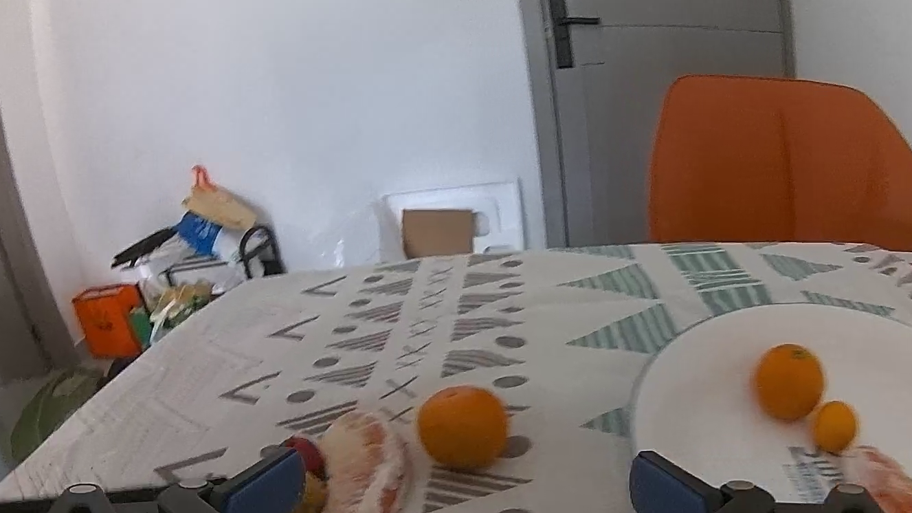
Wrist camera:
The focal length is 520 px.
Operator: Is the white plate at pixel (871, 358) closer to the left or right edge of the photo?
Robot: right
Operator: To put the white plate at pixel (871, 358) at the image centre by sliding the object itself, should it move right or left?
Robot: left
